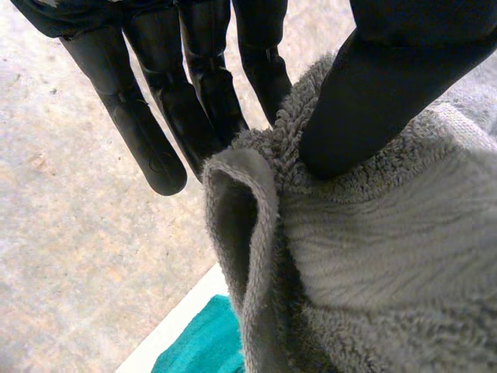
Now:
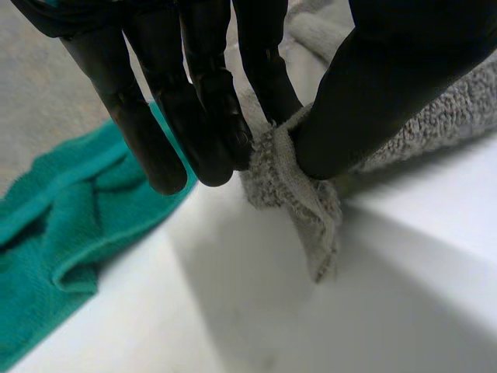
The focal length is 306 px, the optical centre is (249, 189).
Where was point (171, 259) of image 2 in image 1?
out of view
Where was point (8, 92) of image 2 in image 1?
[93, 294]
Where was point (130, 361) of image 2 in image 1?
out of view
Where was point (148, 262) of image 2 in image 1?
out of view
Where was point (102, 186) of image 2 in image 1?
out of view
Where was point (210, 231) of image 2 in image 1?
out of view
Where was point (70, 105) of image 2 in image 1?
[140, 292]
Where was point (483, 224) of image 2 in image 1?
out of view
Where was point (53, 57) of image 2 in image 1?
[127, 257]
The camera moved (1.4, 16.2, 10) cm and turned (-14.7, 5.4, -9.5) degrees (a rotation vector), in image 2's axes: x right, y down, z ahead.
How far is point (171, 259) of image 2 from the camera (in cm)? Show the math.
In image 1: out of view, so can't triangulate
Estimated depth ≈ 18.1 cm
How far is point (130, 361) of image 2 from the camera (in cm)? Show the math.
In image 1: out of view, so can't triangulate
Estimated depth ≈ 14.0 cm
